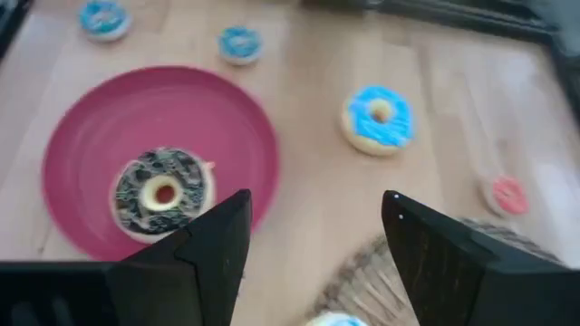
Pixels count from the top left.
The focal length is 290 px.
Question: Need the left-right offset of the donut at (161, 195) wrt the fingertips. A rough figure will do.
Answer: Left by 12 centimeters

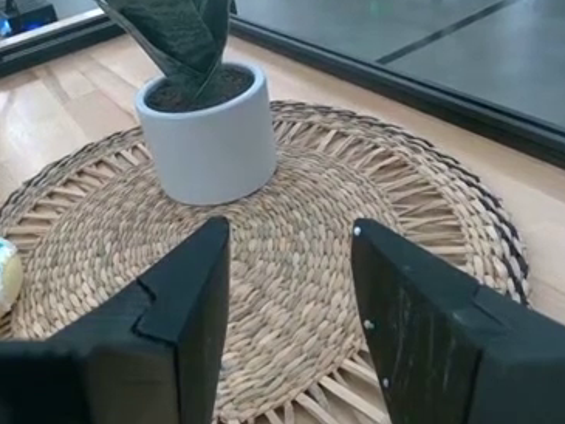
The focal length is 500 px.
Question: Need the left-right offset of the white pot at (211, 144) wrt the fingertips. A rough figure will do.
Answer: Left by 3 centimeters

